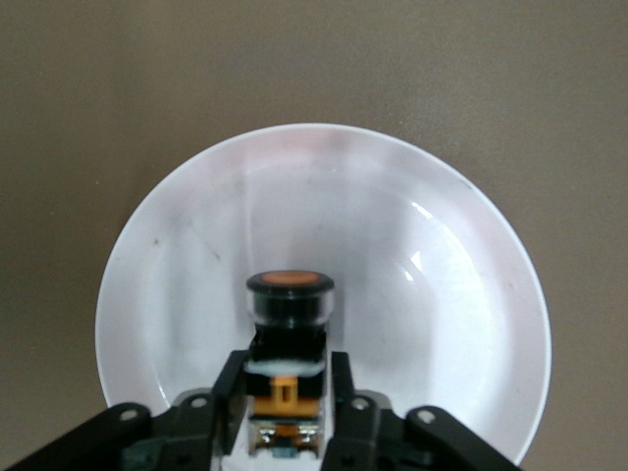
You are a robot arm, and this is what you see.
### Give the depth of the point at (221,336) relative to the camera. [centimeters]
16.8

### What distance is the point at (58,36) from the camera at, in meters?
0.160

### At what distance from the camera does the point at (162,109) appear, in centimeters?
16.1

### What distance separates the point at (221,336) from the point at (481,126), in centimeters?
14.1

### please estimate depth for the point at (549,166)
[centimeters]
15.1

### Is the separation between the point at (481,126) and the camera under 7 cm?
no

